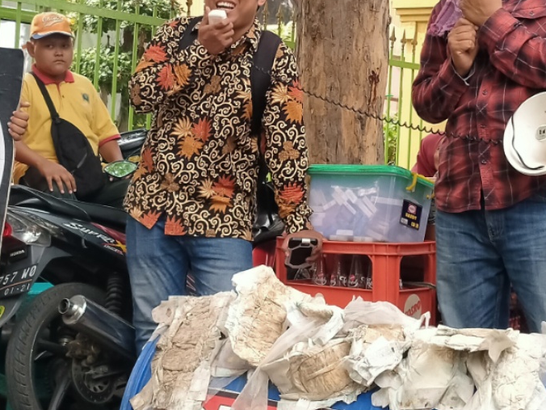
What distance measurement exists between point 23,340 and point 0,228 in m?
0.45

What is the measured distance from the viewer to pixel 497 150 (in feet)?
11.4

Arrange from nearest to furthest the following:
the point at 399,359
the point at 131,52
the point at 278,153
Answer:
the point at 399,359
the point at 278,153
the point at 131,52

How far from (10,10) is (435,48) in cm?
339

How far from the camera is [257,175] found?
166 inches

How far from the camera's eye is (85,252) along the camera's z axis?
504 cm

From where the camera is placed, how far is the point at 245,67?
4.14 m

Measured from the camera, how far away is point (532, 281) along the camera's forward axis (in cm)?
344

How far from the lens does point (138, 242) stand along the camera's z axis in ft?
13.9

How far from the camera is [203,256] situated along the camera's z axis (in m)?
4.13

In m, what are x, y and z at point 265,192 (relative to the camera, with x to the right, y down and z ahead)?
(-0.03, -0.05, 4.29)

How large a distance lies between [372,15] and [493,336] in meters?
3.18

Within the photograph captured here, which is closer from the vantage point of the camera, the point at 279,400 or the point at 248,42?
the point at 279,400

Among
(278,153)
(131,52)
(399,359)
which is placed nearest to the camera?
(399,359)

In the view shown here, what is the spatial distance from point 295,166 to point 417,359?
1.27m

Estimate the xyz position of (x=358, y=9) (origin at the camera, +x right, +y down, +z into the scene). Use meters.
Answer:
(0.43, -0.99, 5.79)

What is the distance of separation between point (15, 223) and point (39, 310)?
46 cm

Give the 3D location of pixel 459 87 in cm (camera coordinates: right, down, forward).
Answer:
(59, -37, 364)

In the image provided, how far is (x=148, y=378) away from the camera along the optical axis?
10.9 feet

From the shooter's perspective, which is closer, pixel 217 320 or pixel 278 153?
pixel 217 320

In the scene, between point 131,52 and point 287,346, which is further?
point 131,52

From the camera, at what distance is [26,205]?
504cm

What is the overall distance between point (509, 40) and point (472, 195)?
479mm
